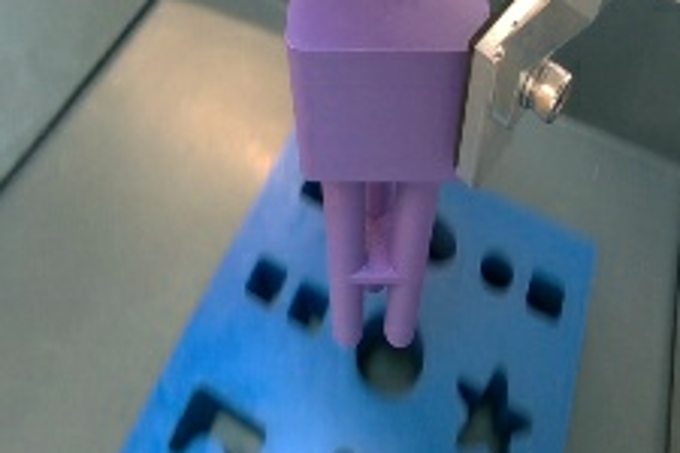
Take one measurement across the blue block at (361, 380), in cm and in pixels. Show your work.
Actual span ~ 23.3 cm
Edges: (183, 336), (565, 432)
Span in pixels = sqrt((565 - 183)**2 + (432 - 336)**2) = 394 px
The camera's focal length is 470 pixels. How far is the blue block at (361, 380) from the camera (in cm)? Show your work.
Depth = focal length * actual span / span in pixels = 470 * 23.3 / 394 = 27.8 cm
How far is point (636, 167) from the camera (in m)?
0.410
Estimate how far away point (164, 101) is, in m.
0.443
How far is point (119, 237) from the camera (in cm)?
38.1
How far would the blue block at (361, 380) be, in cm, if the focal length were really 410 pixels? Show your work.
Depth = focal length * actual span / span in pixels = 410 * 23.3 / 394 = 24.2 cm
